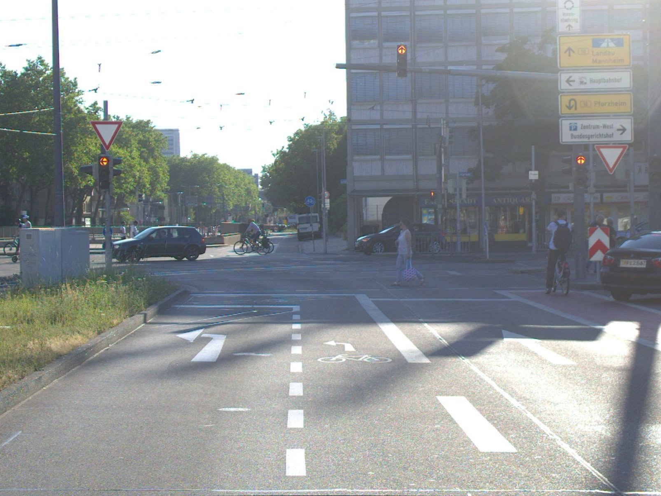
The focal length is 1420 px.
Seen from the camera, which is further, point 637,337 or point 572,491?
point 637,337

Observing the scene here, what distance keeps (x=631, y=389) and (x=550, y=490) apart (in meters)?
5.45

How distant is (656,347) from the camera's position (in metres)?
17.8

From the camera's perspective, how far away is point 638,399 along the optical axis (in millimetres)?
12539

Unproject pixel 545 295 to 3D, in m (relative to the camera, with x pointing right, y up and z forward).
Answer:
(4.36, -0.96, 28.82)

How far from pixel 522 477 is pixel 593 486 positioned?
502 mm

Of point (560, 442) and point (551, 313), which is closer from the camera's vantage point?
point (560, 442)

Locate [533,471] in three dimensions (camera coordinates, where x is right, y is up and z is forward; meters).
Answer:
(1.26, -1.38, 8.81)

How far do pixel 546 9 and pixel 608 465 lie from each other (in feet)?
230

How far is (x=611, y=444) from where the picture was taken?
981 cm

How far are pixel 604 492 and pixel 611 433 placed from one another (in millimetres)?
2356

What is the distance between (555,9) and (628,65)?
4221 centimetres

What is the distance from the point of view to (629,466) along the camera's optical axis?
9103 mm

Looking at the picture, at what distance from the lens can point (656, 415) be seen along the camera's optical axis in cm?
1151

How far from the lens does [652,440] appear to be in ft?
33.2

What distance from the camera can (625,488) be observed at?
8.27m

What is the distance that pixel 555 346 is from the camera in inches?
689

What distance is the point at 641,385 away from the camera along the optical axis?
13.6 metres

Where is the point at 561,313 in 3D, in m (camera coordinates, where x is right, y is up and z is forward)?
(3.85, -1.09, 23.66)

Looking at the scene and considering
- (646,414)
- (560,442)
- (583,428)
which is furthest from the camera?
(646,414)

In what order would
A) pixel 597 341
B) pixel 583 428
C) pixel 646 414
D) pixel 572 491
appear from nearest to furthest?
pixel 572 491 → pixel 583 428 → pixel 646 414 → pixel 597 341

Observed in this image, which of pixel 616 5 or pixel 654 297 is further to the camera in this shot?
pixel 616 5

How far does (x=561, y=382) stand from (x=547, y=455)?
4476 millimetres
